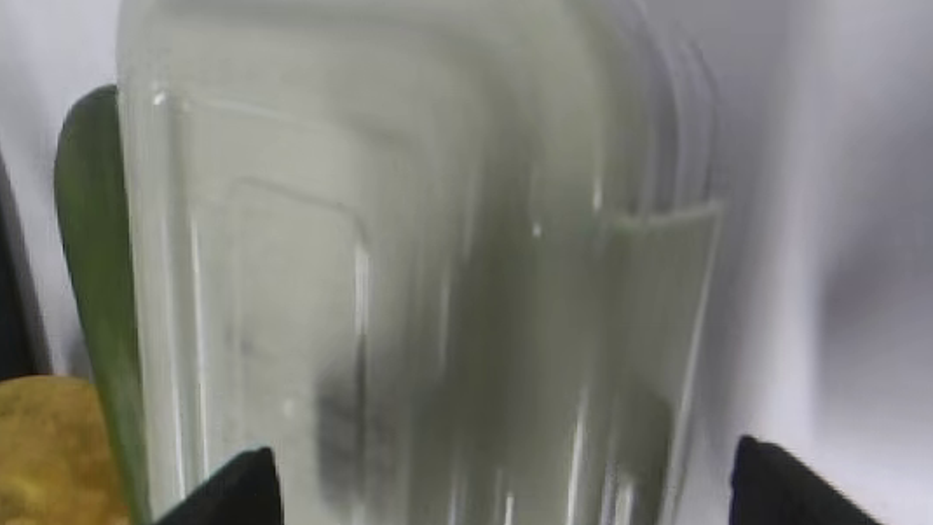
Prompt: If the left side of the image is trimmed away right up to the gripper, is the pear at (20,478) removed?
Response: Yes

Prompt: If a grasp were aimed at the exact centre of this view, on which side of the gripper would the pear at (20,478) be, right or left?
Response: Left

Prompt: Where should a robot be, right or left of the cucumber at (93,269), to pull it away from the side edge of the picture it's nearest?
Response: Right

